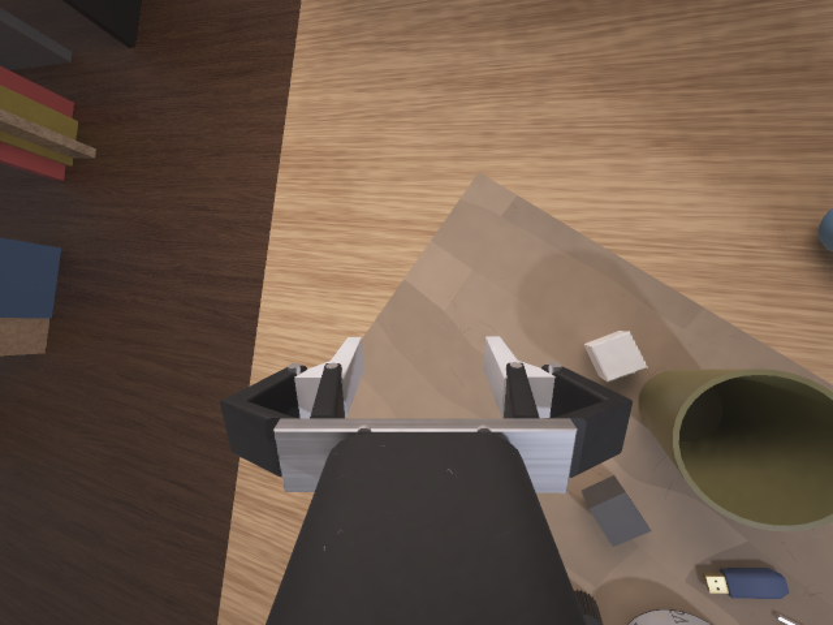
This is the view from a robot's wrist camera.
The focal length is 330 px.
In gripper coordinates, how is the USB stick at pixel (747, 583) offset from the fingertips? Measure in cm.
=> 23.5cm to the right; 18.9cm down; 1.7cm forward.
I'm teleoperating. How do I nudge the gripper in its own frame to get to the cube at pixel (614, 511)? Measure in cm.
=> 14.3cm to the right; 14.5cm down; 3.8cm forward.
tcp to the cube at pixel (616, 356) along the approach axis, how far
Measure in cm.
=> About 7.8cm.
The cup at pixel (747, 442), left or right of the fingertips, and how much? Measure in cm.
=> 21.9cm to the right.
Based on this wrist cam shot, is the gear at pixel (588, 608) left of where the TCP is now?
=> Nope.
